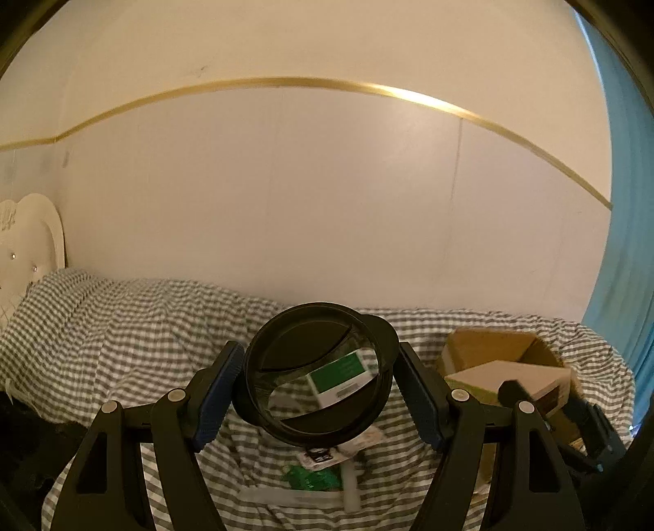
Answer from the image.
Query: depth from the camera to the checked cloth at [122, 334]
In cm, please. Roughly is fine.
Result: That's 33 centimeters.
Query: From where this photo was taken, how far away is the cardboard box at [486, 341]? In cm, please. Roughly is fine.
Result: About 36 centimeters.
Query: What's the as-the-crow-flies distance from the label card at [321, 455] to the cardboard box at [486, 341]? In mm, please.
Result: 328 millimeters
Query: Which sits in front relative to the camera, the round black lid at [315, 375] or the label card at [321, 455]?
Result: The round black lid, it seems.
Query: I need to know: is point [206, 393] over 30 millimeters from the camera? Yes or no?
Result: Yes
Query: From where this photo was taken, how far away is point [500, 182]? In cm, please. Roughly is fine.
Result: It's 40 centimeters away.
